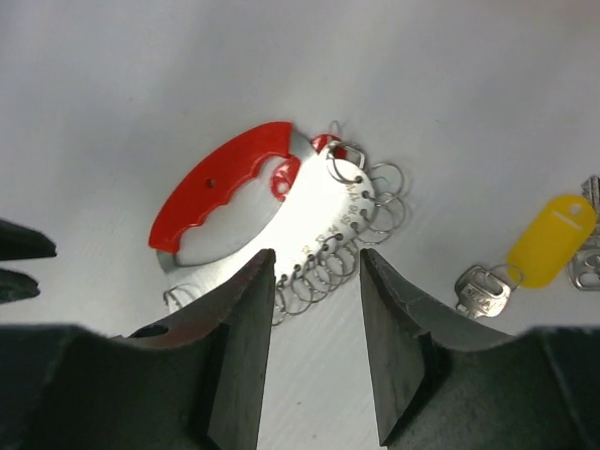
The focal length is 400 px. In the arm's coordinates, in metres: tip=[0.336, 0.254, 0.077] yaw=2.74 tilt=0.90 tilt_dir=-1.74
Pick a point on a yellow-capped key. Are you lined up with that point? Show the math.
Yellow-capped key: at (566, 222)
Spot straight below the gripper: (353, 240)
Error right in the picture ~ 0.101 m
Error up in the picture ~ 0.011 m
Picture right, in the arm's axes = (cos(yaw), sin(yaw)) = (cos(2.74), sin(2.74)) = (-0.920, 0.391)
Picture up, in the arm's axes = (-sin(yaw), cos(yaw)) = (-0.391, -0.920)
Move = error right * picture right + error up * picture up = 0.101 * (-0.920, 0.391) + 0.011 * (-0.391, -0.920) = (-0.097, 0.029) m
New position = tip + move = (0.336, 0.254) + (-0.097, 0.029) = (0.239, 0.283) m
Distance to move = sqrt((-0.097)**2 + 0.029**2) = 0.101 m
Lined up (within 0.02 m)? 0.101 >= 0.02, so no
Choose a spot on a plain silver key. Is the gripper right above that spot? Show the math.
Plain silver key: at (597, 259)
Spot straight below the gripper: (353, 240)
Error right in the picture ~ 0.114 m
Error up in the picture ~ -0.006 m
Picture right, in the arm's axes = (cos(yaw), sin(yaw)) = (cos(2.74), sin(2.74)) = (-0.920, 0.391)
Picture up, in the arm's axes = (-sin(yaw), cos(yaw)) = (-0.391, -0.920)
Move = error right * picture right + error up * picture up = 0.114 * (-0.920, 0.391) + (-0.006) * (-0.391, -0.920) = (-0.103, 0.050) m
New position = tip + move = (0.336, 0.254) + (-0.103, 0.050) = (0.233, 0.304) m
Distance to move = sqrt((-0.103)**2 + 0.050**2) = 0.114 m
Lined up (within 0.02 m)? 0.114 >= 0.02, so no
